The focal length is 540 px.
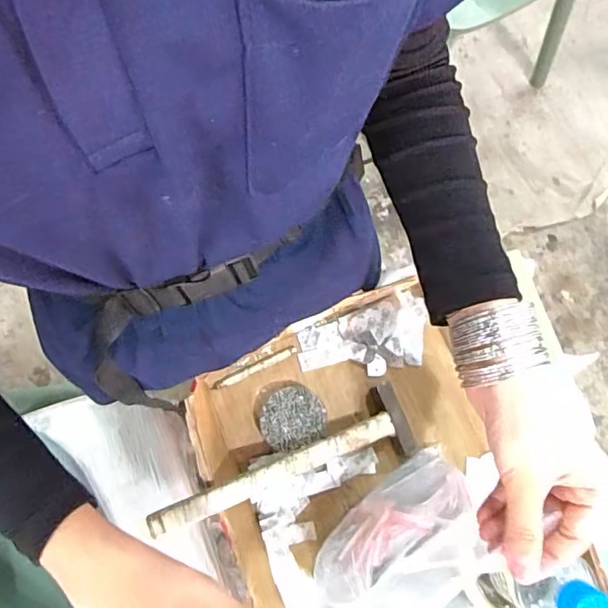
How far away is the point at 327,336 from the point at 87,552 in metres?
0.28

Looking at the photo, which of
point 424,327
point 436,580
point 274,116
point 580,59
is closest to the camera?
point 274,116

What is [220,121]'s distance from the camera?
199mm

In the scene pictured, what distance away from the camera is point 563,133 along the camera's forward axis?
4.845 ft

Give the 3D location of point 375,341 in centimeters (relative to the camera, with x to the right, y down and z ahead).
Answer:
(6.6, 3.6, 50.6)

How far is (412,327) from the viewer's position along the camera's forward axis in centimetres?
50.9

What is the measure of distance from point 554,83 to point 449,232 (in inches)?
54.94

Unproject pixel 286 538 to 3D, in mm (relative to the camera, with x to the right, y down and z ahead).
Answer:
(-16, 206, 465)

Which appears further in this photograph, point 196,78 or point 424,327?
point 424,327

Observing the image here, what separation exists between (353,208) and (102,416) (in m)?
0.43

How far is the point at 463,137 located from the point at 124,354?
27.5cm

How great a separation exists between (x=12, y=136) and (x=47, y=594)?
0.62 metres

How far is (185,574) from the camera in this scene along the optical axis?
0.28 metres

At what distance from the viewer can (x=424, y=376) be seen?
1.662 feet

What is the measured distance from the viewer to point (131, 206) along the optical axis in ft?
0.73

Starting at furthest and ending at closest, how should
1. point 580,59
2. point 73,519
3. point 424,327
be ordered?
point 580,59, point 424,327, point 73,519

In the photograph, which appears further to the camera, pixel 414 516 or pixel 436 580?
pixel 436 580

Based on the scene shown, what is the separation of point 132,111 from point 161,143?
0.067 ft

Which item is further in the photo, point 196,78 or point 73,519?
point 73,519

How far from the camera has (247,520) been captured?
0.46 meters

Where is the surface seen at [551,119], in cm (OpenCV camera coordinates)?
(66.9, -49.9, 148.7)

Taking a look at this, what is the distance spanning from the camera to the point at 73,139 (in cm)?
17.5

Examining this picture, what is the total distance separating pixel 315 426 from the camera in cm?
48.0
